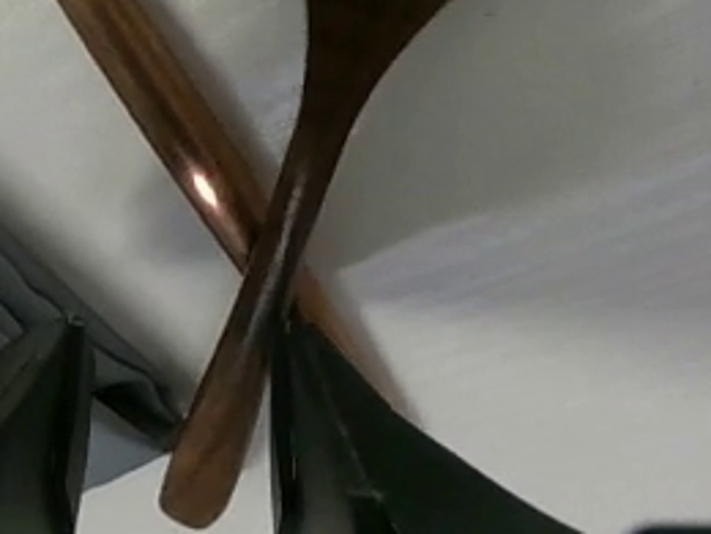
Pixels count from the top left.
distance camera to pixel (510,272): 15.0 centimeters
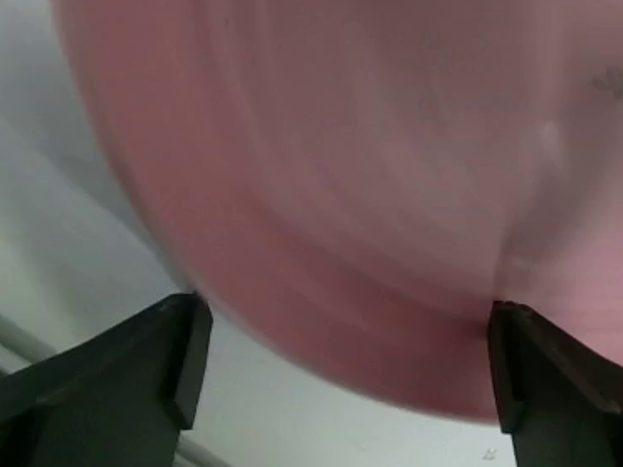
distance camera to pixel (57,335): 17.0 centimeters
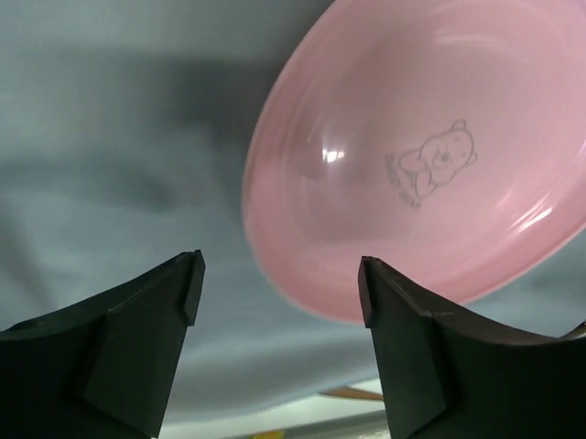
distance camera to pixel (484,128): 17.1 centimeters
